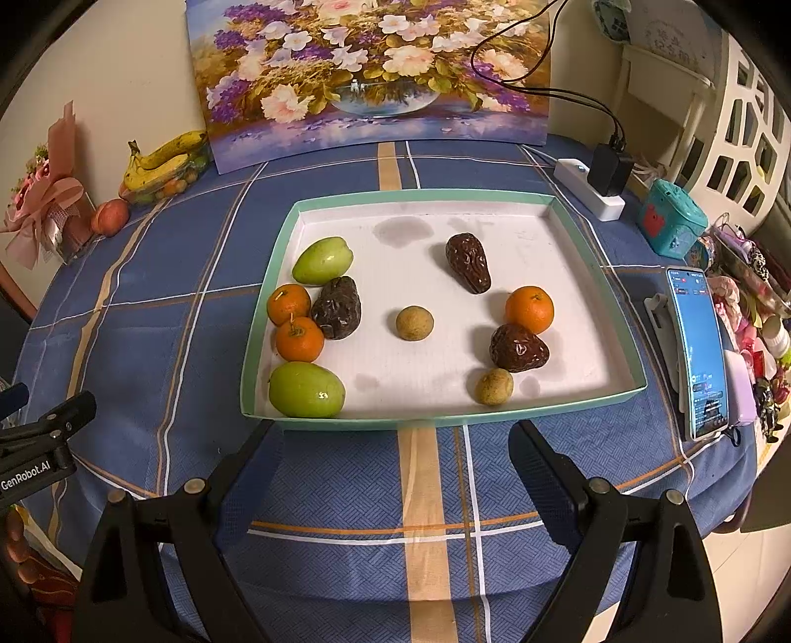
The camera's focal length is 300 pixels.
If you removed whichever of the green fruit seen at 303,389 or the wrinkled brown fruit seen at 465,253 is further left in the image, which would remain?
The wrinkled brown fruit
To stack the wrinkled brown fruit seen at 465,253 on top of the green fruit seen at 303,389, which way across the picture must the wrinkled brown fruit seen at 465,253 be moved, left or right?
Left
In a smallest-to-largest lineup, would putting the wrinkled brown fruit seen at 465,253 after the tray seen at 394,380 be a mistake?
Yes
Which should you avoid if you want the smaller object, the tray seen at 394,380 or the green fruit seen at 303,389?
The tray
